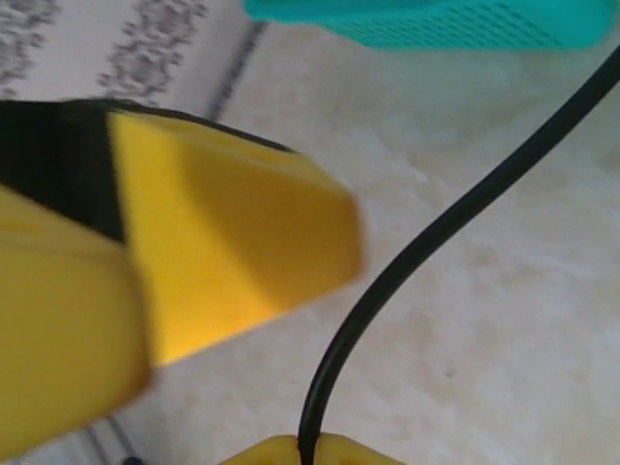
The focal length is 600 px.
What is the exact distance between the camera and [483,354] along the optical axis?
1.053 ft

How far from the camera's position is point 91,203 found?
0.439 feet

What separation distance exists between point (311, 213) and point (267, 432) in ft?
1.108

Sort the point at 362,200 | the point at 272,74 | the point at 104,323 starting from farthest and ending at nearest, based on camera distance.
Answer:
the point at 272,74, the point at 362,200, the point at 104,323

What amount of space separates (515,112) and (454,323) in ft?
0.439

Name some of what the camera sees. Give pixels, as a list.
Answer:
- black cable (450, 231)

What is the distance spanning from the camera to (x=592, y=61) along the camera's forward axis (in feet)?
1.111

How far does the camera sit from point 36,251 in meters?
0.052

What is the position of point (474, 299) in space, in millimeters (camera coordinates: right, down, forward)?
(93, 38, 336)

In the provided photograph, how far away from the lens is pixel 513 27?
0.327 metres

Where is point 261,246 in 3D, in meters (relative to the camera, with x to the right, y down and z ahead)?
(-0.009, 0.003, 0.112)

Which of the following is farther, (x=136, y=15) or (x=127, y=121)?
(x=136, y=15)

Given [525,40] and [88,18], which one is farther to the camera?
[88,18]

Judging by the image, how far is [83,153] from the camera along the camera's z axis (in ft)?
0.437

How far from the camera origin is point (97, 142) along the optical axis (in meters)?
0.130

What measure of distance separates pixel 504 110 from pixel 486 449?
200 millimetres

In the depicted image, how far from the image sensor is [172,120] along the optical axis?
134 mm

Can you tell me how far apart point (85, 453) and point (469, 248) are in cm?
43.6
